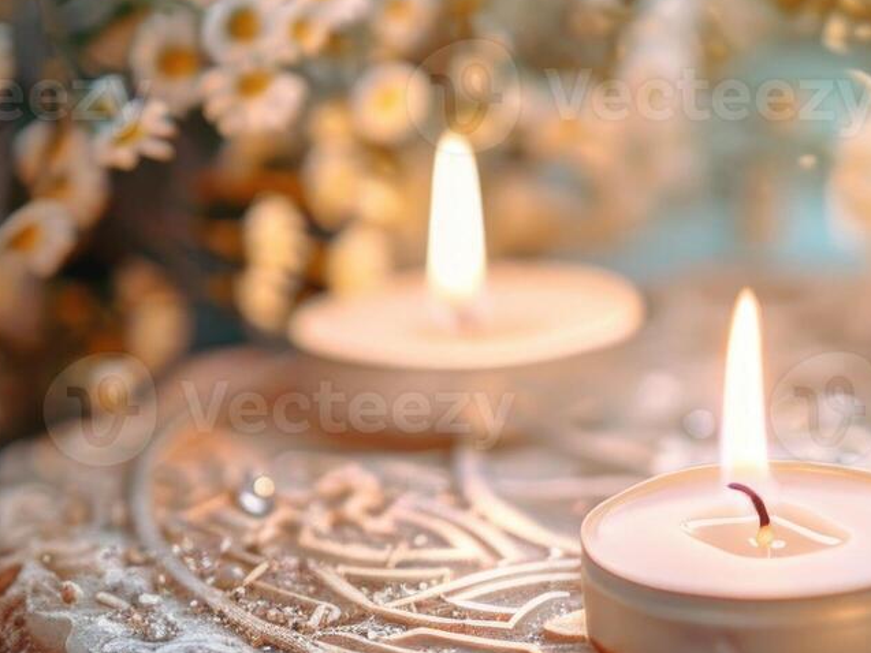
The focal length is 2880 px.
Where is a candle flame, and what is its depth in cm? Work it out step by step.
Pixel: (744, 402)
Opposite edges: (744, 290), (751, 488)
Apparent span = sqrt((751 - 744)^2 + (488 - 290)^2) = 198 px
Real span: about 2.1 cm
Distance = focal length * real span / apparent span = 2880 * 2.1 / 198 = 30.5 cm
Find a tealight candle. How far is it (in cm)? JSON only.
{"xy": [767, 560], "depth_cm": 28.9}
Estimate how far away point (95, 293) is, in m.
0.393
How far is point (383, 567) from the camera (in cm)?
32.0
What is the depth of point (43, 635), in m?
0.305
